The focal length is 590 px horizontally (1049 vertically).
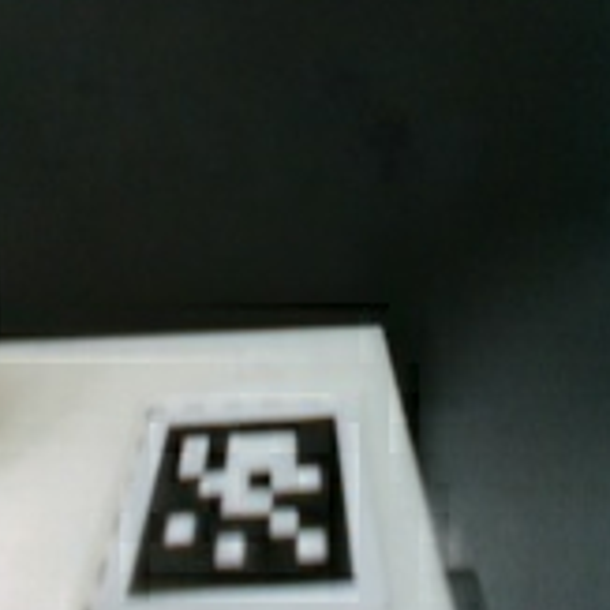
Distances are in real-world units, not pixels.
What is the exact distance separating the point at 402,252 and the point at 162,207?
3.6 cm

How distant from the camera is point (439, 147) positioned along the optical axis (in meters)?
0.086

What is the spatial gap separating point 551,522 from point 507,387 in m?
0.016

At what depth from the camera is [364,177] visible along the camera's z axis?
0.087 metres

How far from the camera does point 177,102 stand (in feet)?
0.277

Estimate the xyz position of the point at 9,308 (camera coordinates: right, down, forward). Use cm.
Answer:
(-4.4, 0.0, 8.9)

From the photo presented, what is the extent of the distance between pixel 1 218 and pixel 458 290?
6.8cm

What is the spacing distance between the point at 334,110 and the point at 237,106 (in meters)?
0.014

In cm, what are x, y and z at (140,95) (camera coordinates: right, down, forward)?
(-2.3, -1.7, 8.4)

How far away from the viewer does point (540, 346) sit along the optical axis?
0.300 ft

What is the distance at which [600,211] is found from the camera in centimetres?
8.8

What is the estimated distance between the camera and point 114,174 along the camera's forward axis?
0.282 feet

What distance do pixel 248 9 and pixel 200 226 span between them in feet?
0.063

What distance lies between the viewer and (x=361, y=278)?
89mm

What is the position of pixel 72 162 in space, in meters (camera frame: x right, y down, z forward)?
(-0.034, -0.012, 0.086)

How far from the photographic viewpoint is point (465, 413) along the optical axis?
0.306ft

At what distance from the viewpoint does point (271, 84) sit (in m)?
0.084
